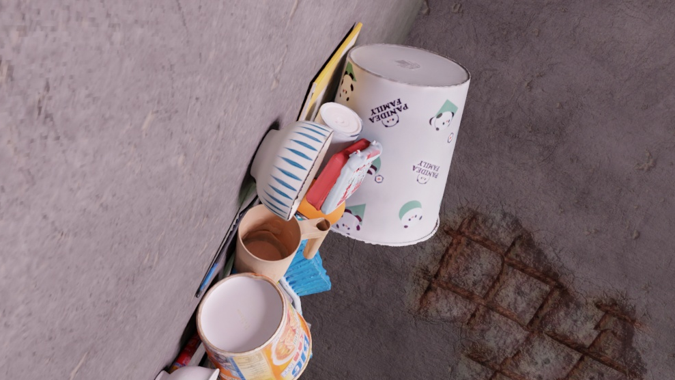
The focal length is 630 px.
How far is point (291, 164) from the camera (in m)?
0.686
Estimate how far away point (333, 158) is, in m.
0.911
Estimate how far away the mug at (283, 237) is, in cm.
85.9
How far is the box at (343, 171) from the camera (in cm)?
81.7
